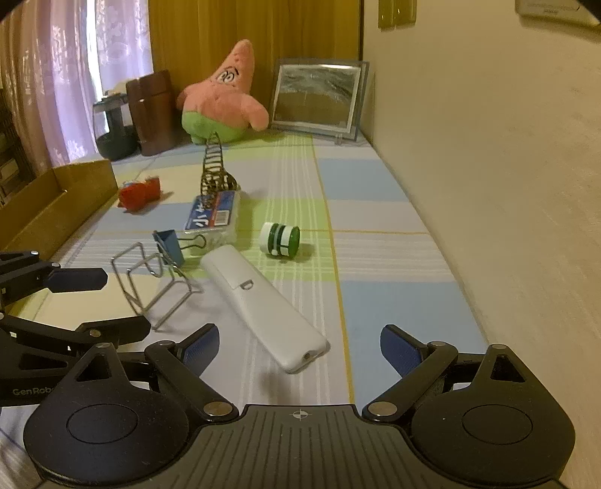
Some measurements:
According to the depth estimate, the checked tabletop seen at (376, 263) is 26.7 centimeters from the camera.
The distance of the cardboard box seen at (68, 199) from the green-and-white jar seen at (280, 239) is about 34.5 centimeters.
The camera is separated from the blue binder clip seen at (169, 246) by 25.0 centimeters.
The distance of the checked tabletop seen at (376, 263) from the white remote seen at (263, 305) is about 11.8 centimeters.
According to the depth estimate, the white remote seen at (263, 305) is 21.6 centimeters from the camera.
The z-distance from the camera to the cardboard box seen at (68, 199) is 31.2 centimeters.
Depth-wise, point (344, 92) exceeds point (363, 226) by 16.9 centimeters.
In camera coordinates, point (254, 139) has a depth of 55.3 centimeters.
